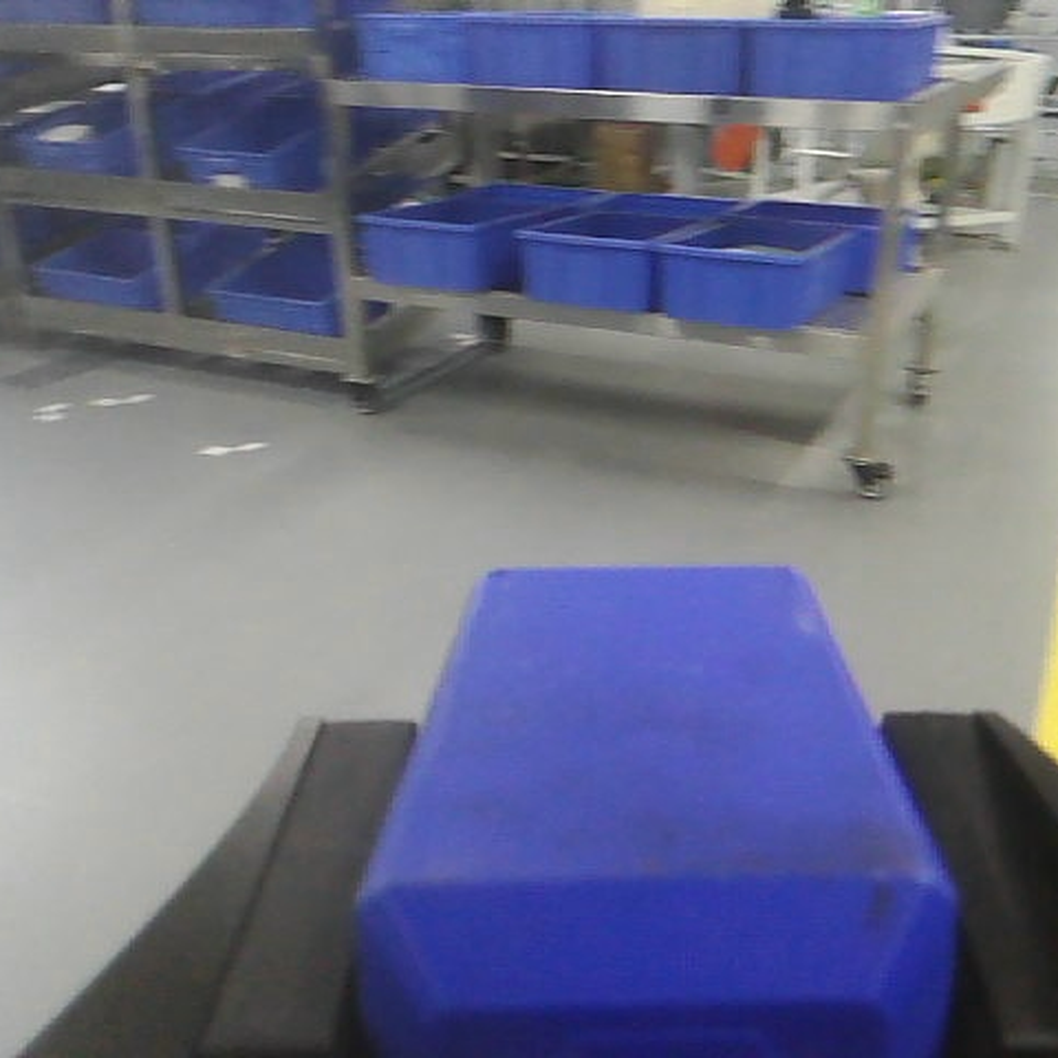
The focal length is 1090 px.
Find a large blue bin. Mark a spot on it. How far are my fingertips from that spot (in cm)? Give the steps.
Where the fingertips would meet: at (652, 765), depth ≈ 12.0 cm
Large blue bin: at (657, 849), depth ≈ 8.9 cm
Ahead = object depth − fingertip depth = 8.9 − 12.0 = -3.1 cm
Right of the fingertips ≈ 0.0 cm
Down from the fingertips ≈ -0.1 cm
Total distance = √(ahead² + right² + down²) = √((-3.1)² + 0.0² + (-0.1)²) = 3.1 cm
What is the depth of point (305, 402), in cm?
303.6
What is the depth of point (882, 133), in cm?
231.8
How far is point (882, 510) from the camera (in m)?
2.430
